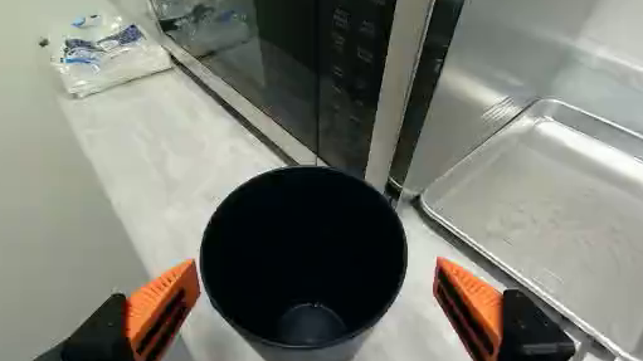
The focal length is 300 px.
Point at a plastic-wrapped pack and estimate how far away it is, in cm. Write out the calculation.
Location: (102, 53)
Opposite edges: (54, 66), (144, 36)
Apparent span = sqrt((144 - 54)**2 + (66 - 36)**2) = 95 px
Actual span ~ 15.5 cm
Distance from the camera = focal length * actual span / apparent span = 300 * 15.5 / 95 = 48.9 cm
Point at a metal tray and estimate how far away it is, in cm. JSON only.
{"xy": [576, 204], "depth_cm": 34.7}
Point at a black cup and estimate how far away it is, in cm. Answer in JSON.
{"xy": [303, 262], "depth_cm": 22.8}
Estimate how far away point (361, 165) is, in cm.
26.2
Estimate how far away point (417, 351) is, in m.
0.257
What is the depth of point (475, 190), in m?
0.356
